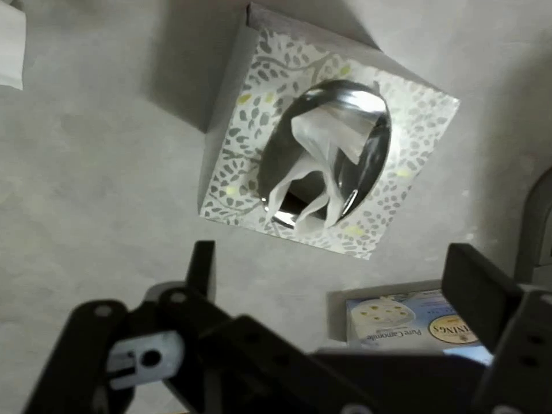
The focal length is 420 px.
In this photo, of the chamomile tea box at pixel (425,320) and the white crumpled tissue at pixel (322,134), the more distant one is the chamomile tea box.
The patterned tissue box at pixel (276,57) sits 7.9 inches from the camera.
